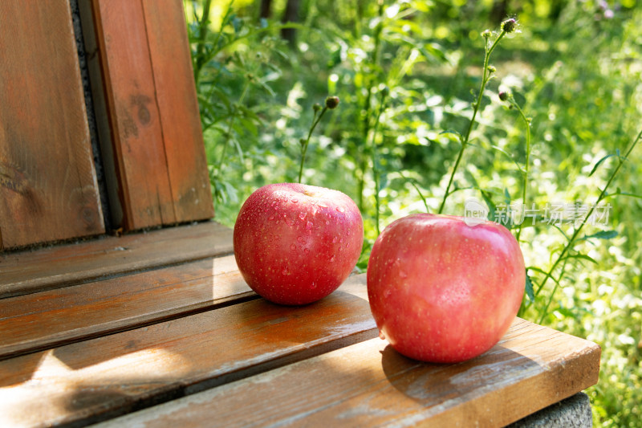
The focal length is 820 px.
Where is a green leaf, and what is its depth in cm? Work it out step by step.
Pixel: (600, 235)
Edge pixels: (578, 239), (617, 233)
Size in the image = √((617 - 578)² + (239 - 233)²) = 39 px
Real size ≈ 2.9 cm
Distance from the camera = focal length × real size / size in the image = 820 × 2.9 / 39 = 61.0 cm
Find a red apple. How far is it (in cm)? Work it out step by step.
Pixel: (444, 286)
Edge pixels: (367, 292), (525, 279)
Size in the image = √((525 - 367)² + (292 - 279)²) = 159 px
Real size ≈ 8.3 cm
Distance from the camera = focal length × real size / size in the image = 820 × 8.3 / 159 = 42.8 cm
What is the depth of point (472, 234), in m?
0.43
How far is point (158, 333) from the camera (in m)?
0.48
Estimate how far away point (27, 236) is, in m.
0.61
